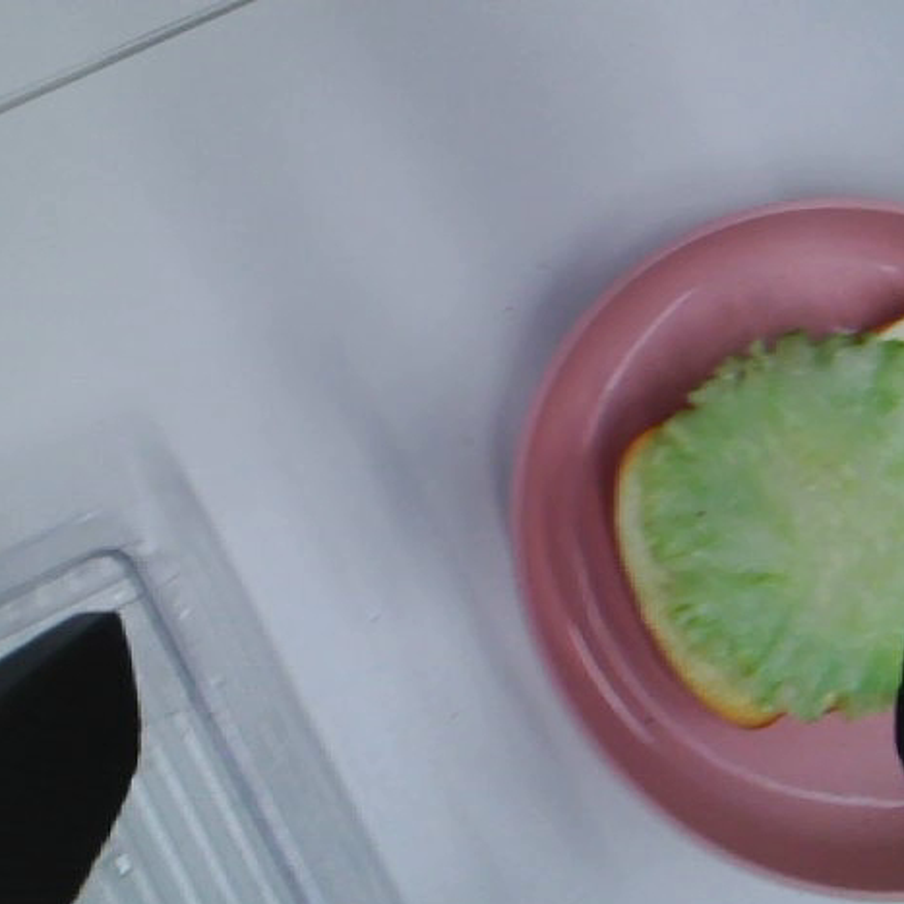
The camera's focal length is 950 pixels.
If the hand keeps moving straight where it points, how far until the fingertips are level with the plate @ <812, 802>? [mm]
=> Roughly 136 millimeters.
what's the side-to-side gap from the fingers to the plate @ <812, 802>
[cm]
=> Best guess: 9.4 centimeters to the right.
